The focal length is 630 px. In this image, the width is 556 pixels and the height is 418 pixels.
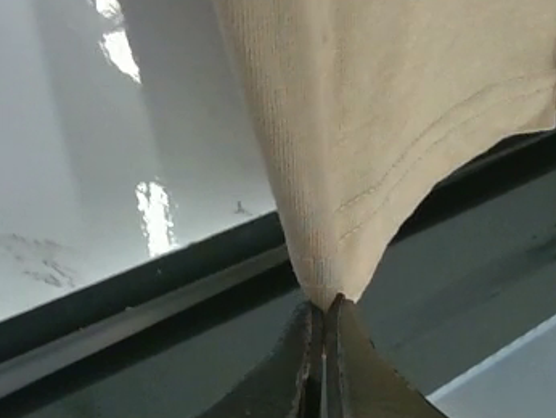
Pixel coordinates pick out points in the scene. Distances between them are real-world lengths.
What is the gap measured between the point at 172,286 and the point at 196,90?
0.194 ft

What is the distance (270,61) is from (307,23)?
0.47 inches

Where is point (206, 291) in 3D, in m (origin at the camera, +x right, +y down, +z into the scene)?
(-0.021, 0.025, 0.188)

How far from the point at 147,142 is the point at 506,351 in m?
0.261

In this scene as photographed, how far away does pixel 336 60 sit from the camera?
153 millimetres

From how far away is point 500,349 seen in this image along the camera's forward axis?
33.1 centimetres

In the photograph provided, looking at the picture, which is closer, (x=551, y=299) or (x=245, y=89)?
(x=245, y=89)

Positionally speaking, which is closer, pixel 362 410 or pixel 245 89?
pixel 362 410

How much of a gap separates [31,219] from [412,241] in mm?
133

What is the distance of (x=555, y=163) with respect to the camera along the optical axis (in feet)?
0.842

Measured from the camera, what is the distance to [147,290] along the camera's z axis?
0.174 metres

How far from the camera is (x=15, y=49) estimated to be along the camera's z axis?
122mm

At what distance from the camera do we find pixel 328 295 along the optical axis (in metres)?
0.146

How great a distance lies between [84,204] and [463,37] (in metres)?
0.111

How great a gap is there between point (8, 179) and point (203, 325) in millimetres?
77

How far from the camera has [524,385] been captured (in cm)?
38.7

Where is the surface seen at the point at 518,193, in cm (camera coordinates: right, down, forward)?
(9.8, -0.6, 25.1)

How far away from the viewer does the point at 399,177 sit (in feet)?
0.598

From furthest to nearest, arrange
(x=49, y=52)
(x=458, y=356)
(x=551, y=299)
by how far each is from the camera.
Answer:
1. (x=551, y=299)
2. (x=458, y=356)
3. (x=49, y=52)

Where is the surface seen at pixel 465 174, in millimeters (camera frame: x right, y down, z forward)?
(72, -13, 237)

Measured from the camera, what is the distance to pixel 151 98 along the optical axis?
14.3 centimetres

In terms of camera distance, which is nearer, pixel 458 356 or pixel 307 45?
pixel 307 45

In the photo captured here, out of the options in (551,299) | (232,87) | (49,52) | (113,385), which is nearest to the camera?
(49,52)
